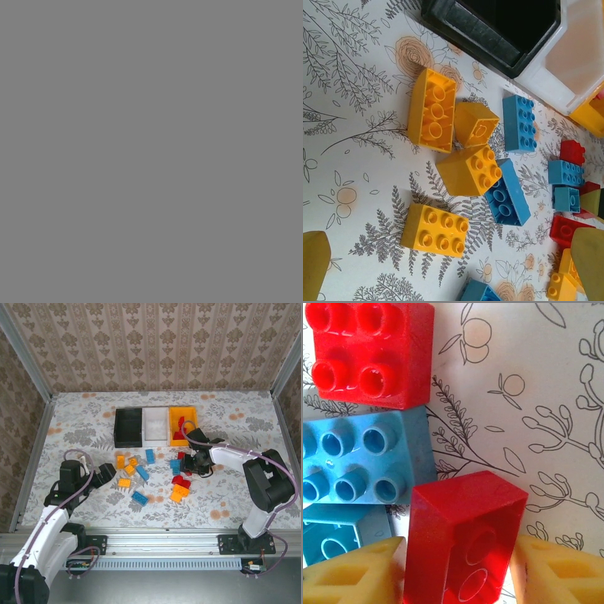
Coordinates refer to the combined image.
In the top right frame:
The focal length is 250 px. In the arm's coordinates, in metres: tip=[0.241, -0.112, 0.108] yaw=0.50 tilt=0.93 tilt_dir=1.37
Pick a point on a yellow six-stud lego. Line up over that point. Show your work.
Yellow six-stud lego: pixel (434, 230)
Going straight down, the gripper lands at: (358, 225)
Gap right in the image: about 0.049 m
Gap up in the image: about -0.005 m
Image right, in the arm's axes = (cos(yaw), sin(yaw)) = (cos(0.50), sin(0.50)) = (0.878, 0.479)
Image up, in the arm's axes = (-sin(yaw), cos(yaw)) = (-0.479, 0.878)
Move = gap right * image right + gap up * image up = 0.049 * (0.878, 0.479) + (-0.005) * (-0.479, 0.878) = (0.045, 0.019) m
New position = tip + move = (0.241, -0.112) + (0.045, 0.019) = (0.286, -0.093) m
Distance to move = sqrt(0.045^2 + 0.019^2) = 0.049 m
Lined up before the move (within 0.02 m)? 0.049 >= 0.02, so no
